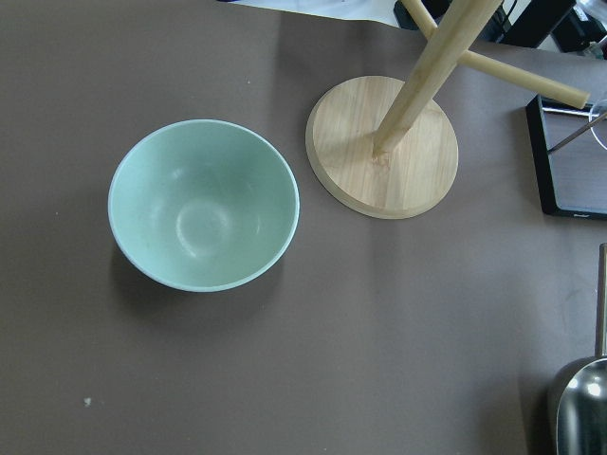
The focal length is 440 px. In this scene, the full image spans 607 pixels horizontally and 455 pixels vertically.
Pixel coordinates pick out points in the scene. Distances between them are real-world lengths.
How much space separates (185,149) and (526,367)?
33.6 cm

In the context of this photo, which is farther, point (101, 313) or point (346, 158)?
point (346, 158)

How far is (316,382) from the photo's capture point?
0.340m

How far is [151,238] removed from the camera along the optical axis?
0.334m

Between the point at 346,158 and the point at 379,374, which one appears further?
the point at 346,158

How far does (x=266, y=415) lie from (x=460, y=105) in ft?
1.154

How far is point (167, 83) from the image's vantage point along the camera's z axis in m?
0.406

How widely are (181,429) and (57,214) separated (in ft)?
0.633

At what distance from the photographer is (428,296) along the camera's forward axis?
37.9 centimetres

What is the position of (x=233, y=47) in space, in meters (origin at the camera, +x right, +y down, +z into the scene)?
(-0.070, -0.176, 0.432)

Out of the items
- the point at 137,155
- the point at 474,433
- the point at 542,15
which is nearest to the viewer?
the point at 137,155

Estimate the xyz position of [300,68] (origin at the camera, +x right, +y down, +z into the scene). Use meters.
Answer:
(-0.004, -0.157, 0.437)

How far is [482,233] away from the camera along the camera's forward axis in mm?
409

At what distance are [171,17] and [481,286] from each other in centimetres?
39.1

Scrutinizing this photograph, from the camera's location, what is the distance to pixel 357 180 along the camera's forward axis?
393 mm

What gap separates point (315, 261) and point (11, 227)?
0.790 feet

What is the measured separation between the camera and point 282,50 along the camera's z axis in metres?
0.441

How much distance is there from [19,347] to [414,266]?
31.5cm

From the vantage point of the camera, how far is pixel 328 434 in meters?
0.328

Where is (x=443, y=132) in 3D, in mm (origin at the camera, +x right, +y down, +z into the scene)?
(135, -92, 427)

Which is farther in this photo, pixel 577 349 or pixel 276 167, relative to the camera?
pixel 577 349

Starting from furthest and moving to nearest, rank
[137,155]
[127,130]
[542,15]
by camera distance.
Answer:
[542,15] → [127,130] → [137,155]

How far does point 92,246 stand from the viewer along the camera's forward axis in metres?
0.346
